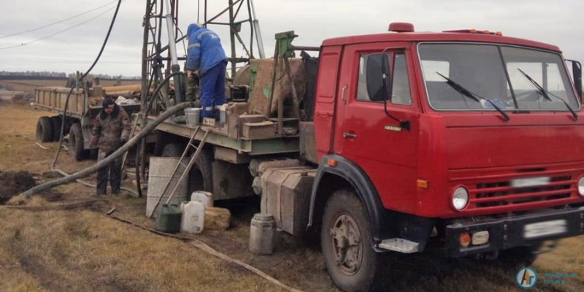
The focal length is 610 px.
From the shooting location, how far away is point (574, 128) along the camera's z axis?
5.20 m

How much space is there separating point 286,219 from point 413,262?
1.44 meters

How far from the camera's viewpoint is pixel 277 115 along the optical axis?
7.81 m

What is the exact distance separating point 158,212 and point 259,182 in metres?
1.55

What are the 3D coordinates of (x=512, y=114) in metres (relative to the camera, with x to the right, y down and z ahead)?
(1.79, -0.26, 4.95)

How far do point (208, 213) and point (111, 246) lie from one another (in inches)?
55.3

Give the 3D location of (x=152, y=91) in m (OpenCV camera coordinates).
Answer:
(-2.48, -0.97, 10.85)

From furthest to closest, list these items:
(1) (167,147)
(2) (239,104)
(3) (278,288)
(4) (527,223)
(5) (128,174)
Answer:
(5) (128,174)
(1) (167,147)
(2) (239,104)
(3) (278,288)
(4) (527,223)

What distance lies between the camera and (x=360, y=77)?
5.66 m

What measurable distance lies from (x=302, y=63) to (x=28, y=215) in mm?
4519

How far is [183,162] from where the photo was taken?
29.3ft

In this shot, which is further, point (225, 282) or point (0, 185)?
point (0, 185)

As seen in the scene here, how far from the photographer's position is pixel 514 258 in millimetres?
6020

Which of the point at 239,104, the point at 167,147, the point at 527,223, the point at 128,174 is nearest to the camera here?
the point at 527,223

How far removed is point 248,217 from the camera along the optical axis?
355 inches

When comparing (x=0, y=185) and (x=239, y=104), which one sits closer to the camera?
(x=239, y=104)

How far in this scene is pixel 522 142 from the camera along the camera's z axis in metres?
4.88

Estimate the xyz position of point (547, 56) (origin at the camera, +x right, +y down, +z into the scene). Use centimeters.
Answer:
(239, -84, 568)

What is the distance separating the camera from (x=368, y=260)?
5.32m

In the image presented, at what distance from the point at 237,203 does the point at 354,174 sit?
4304 millimetres

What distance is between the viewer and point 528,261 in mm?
5988

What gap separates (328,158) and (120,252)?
8.95 feet

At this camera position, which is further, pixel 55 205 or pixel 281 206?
pixel 55 205
